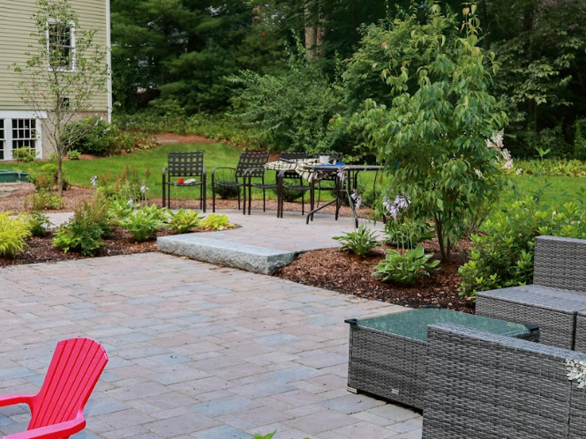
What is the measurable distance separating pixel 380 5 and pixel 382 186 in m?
16.7

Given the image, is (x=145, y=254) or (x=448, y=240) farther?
(x=145, y=254)

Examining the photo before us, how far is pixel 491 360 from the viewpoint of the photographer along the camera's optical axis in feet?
9.59

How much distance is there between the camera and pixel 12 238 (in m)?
8.54

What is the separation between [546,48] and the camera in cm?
1990

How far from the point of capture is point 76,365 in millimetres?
3062

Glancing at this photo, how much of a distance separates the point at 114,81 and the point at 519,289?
878 inches

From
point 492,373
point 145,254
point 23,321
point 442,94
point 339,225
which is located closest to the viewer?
point 492,373

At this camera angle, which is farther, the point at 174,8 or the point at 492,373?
the point at 174,8

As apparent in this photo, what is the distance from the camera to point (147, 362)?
16.6 feet

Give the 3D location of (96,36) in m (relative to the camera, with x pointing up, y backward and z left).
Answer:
(4.70, -20.68, 5.04)

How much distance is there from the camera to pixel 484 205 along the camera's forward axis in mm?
7455

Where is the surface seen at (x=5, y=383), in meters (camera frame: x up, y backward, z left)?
(-0.94, -4.53, 1.65)

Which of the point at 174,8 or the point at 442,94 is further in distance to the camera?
the point at 174,8

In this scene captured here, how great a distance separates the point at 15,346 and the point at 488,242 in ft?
11.9

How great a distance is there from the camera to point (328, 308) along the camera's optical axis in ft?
22.3

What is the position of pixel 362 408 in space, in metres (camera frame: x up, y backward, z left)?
(-1.00, -4.38, -0.36)

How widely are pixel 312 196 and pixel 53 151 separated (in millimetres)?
9841

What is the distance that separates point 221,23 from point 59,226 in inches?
718

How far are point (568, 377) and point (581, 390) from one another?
2.0 inches

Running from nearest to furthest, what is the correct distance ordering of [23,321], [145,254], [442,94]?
[23,321]
[442,94]
[145,254]

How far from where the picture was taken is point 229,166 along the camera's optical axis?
62.3 ft

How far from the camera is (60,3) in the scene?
19.5 meters
